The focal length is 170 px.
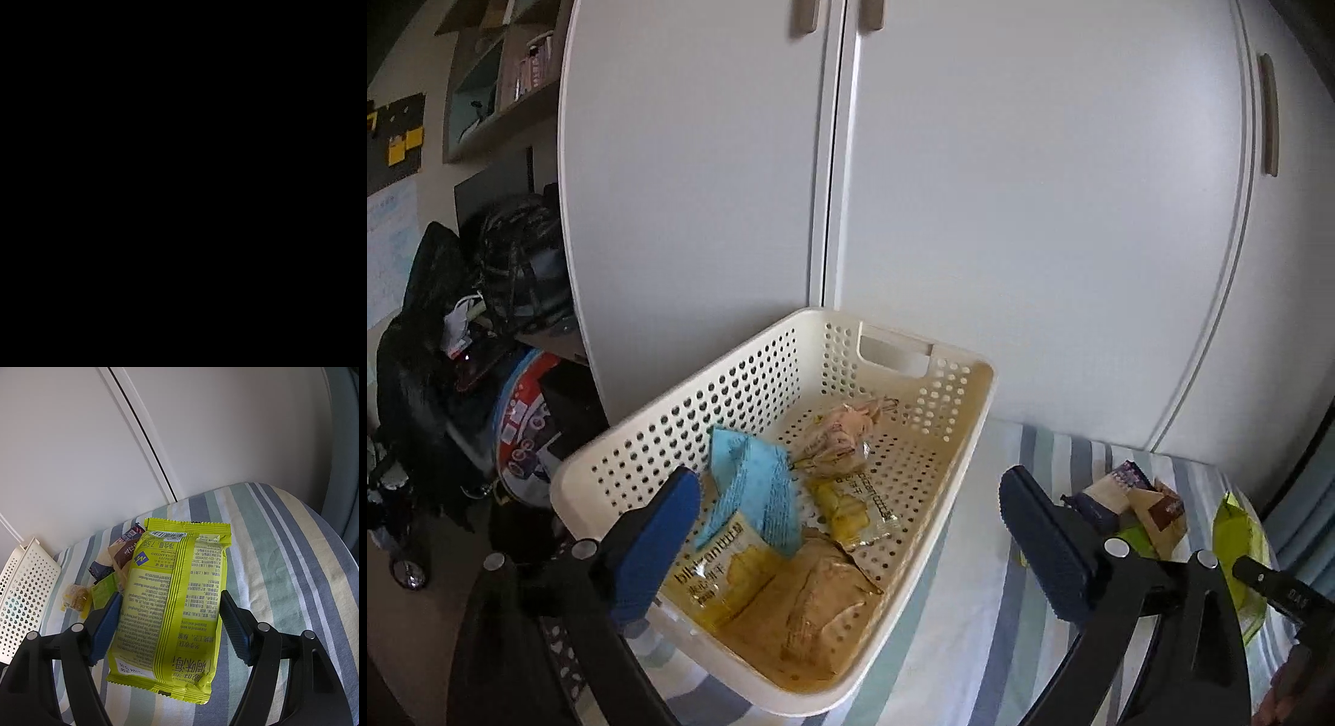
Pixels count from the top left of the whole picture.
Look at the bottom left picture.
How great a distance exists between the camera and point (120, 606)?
0.324ft

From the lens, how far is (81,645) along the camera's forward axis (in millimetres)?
59

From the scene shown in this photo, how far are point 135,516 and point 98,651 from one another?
0.943 feet

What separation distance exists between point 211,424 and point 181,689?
0.313m

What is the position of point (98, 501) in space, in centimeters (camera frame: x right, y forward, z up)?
(-15.3, 29.0, 8.7)

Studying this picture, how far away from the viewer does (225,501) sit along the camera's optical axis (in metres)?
0.265

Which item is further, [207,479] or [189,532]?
[207,479]

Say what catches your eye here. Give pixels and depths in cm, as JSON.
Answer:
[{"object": "green packet", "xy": [174, 602], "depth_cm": 9.8}]

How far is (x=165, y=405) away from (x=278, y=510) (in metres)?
0.230

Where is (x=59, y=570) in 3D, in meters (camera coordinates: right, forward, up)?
(-0.252, 0.289, -0.051)

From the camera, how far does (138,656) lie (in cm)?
8.3

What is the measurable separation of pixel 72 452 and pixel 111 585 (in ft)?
0.761

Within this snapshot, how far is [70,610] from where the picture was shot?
22.0cm

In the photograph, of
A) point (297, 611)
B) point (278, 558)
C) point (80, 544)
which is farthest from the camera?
point (80, 544)

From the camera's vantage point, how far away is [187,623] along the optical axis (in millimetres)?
92

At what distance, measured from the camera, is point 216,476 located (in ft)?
0.918

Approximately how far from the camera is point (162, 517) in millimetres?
293

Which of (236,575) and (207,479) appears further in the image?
(207,479)
